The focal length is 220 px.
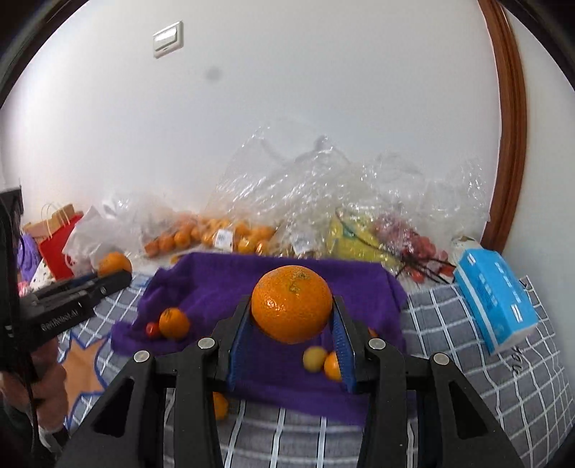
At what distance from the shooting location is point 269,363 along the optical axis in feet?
0.746

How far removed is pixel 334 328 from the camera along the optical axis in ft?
0.338

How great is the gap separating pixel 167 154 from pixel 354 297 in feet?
1.664

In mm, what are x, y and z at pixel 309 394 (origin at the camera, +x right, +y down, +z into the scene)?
(16, 133, 166)

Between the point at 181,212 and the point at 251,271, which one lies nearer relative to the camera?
the point at 251,271

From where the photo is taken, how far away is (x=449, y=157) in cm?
36.1

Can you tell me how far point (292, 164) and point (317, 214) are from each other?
11.0cm

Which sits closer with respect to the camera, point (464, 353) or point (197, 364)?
point (197, 364)

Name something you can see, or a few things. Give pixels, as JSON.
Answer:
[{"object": "blue tissue pack", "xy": [494, 302]}]

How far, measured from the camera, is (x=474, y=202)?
0.998 ft

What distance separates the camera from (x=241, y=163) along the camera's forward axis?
1.241ft

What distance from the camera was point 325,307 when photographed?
0.105 m

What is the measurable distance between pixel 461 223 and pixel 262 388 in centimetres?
47.5

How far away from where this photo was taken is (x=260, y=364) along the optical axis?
22.7 centimetres

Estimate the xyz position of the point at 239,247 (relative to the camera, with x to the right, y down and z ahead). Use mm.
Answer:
(-96, 4, 403)

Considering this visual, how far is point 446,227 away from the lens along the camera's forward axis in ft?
1.170

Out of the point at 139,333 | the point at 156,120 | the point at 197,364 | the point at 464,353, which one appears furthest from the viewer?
the point at 156,120

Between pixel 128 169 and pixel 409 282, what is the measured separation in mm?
718
